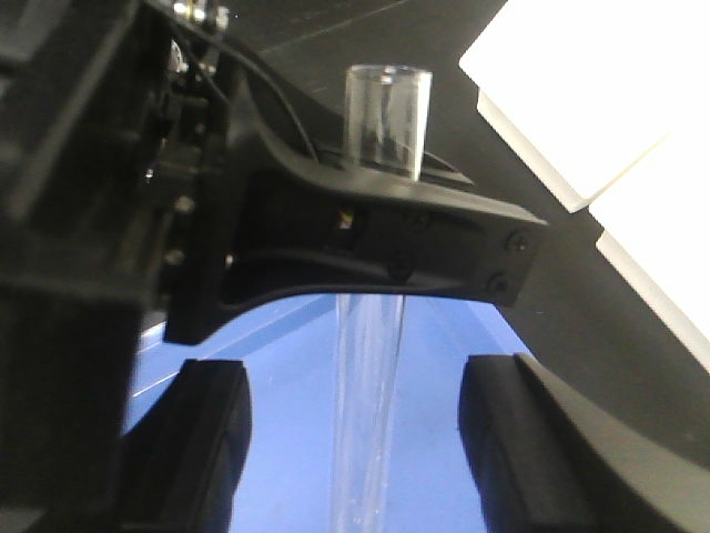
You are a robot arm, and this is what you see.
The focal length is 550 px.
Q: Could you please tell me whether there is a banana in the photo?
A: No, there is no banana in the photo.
Q: Report the depth value at point (286,263). Measure in millimeters.
A: 114 millimeters
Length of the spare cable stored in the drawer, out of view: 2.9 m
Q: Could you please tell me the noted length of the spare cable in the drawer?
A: 2.9 m
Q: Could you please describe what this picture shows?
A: A clear glass or plastic tube stands upright by black gripper parts, with a blue surface below it and white box-like objects on a dark surface at the upper right.
Q: how far away is the test tube at (383,111) from the camera in this shot
Measure in millimeters.
A: 131 millimeters
